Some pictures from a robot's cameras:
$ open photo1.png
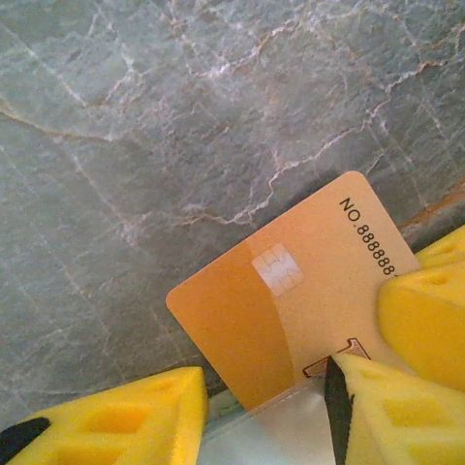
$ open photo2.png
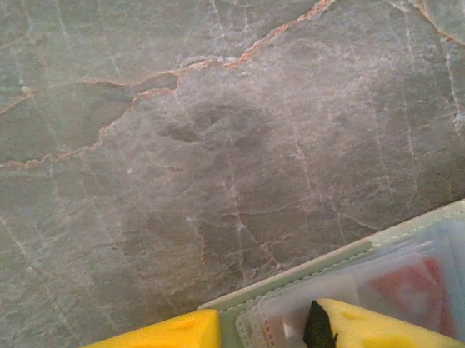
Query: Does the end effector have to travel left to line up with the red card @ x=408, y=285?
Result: No
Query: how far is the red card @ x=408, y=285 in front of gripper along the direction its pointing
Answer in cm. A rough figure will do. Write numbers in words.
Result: One centimetre
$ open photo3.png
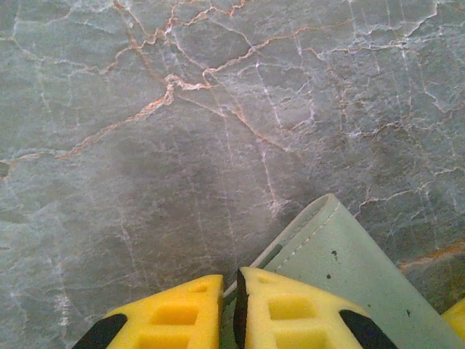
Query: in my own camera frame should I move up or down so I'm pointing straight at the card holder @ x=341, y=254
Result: Up
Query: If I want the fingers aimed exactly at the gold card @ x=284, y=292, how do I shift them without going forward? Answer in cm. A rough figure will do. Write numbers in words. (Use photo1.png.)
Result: Right: zero centimetres, up: two centimetres
